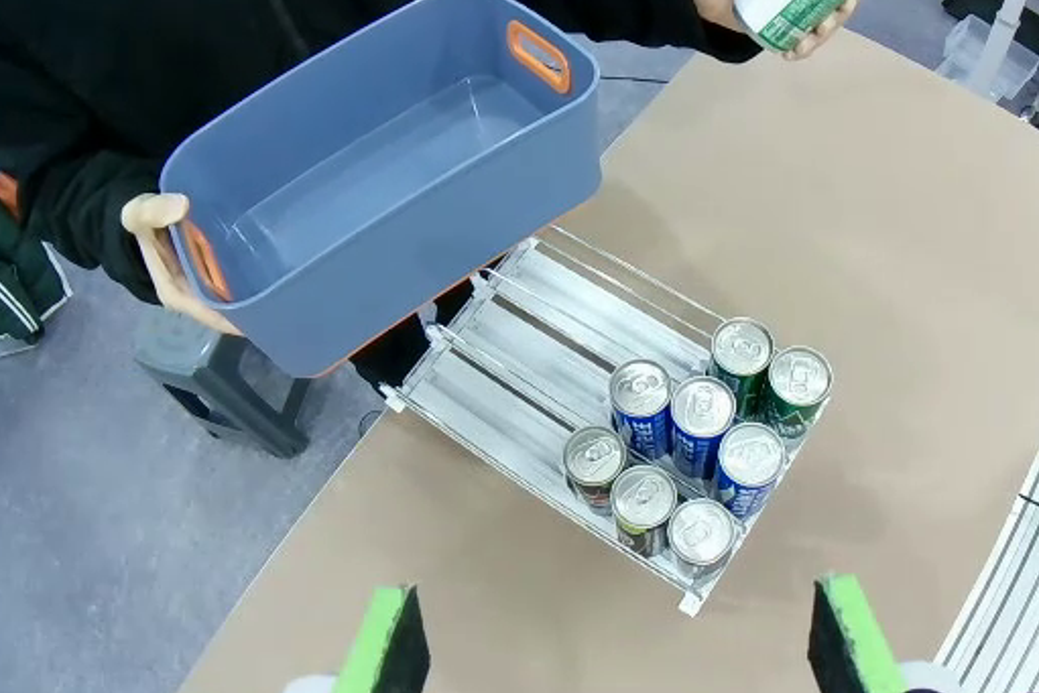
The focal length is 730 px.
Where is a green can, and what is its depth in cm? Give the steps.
Position in the image: (800, 383)
Edges: (768, 378), (822, 406)
Apparent size = √((822 − 768)² + (406 − 378)²) = 61 px
Actual size ≈ 5.0 cm
Depth = focal length × actual size / apparent size = 730 × 5.0 / 61 = 59.8 cm
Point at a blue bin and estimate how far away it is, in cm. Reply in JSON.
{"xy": [415, 149], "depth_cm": 54.0}
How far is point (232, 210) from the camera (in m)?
0.511
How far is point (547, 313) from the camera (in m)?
0.767
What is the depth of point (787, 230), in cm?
79.3
